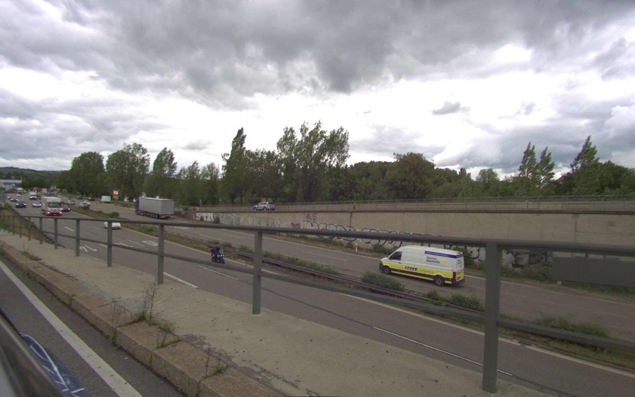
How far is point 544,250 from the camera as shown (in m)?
27.7

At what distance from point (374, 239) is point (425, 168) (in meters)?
13.1

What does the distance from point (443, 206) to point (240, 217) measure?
33317mm

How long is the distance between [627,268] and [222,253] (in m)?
33.4

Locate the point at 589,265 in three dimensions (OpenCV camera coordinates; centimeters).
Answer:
(2166, 518, 2579)

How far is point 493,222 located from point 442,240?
202 inches

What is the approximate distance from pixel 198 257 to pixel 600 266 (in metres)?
33.9

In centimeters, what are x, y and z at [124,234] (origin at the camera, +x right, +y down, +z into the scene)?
(-2677, 507, 4705)

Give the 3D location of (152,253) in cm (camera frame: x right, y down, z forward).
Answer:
(-1634, 557, 3367)

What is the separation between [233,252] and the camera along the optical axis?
107 ft

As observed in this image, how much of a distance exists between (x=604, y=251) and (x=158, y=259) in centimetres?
3722

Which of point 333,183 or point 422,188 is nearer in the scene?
point 422,188

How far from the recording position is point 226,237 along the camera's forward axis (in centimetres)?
4748

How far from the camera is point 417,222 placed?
115ft

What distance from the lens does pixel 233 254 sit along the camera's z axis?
3327 cm

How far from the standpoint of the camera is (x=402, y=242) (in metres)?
36.2

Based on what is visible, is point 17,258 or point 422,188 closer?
point 17,258

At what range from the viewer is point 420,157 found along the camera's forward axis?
1829 inches

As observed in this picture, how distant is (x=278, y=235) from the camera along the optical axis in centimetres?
4984

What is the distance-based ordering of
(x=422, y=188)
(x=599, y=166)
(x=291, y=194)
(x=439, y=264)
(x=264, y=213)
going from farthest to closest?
1. (x=291, y=194)
2. (x=264, y=213)
3. (x=422, y=188)
4. (x=599, y=166)
5. (x=439, y=264)

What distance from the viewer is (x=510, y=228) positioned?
29.4m

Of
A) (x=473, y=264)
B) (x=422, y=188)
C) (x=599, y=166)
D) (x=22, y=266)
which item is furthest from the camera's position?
(x=422, y=188)
